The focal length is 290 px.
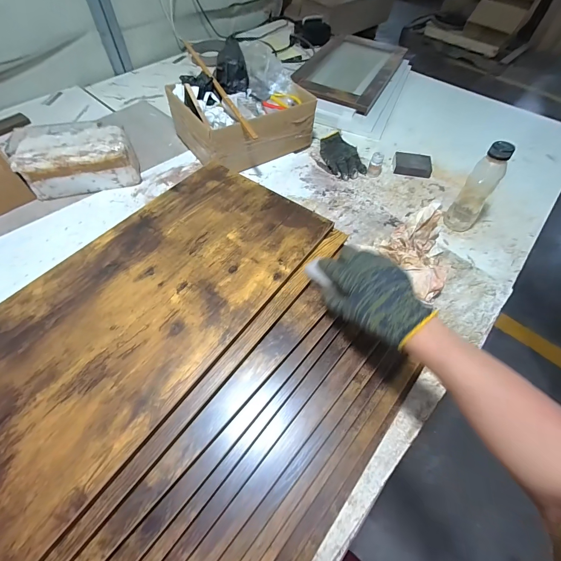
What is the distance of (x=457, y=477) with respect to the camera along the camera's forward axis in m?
1.09

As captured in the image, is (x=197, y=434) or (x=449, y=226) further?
(x=449, y=226)

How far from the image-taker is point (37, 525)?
10.13 inches

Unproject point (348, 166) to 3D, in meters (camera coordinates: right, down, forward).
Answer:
(0.187, -0.315, 0.798)

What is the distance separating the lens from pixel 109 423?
0.994ft

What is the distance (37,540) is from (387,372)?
430mm

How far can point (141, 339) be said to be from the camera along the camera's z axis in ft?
1.16

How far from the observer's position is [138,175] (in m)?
0.73

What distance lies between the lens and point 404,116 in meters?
0.99

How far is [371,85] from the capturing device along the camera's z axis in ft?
3.21

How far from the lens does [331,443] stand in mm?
382

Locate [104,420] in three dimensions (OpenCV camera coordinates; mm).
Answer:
(-185, 148, 304)

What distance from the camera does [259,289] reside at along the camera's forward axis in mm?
399

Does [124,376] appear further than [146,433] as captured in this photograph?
Yes

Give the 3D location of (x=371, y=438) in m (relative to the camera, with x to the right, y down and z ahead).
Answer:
(0.133, 0.230, 0.418)

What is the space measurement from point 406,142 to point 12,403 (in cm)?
108.0

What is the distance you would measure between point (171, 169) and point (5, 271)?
0.43m

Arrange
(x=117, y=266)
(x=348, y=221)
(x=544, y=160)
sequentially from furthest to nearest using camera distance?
(x=544, y=160) → (x=348, y=221) → (x=117, y=266)

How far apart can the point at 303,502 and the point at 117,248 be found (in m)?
0.43

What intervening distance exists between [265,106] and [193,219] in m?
0.52

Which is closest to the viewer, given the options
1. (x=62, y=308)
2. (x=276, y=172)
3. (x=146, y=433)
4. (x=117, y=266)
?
(x=146, y=433)

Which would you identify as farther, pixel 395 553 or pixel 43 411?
pixel 395 553

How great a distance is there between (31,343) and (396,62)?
1.41m
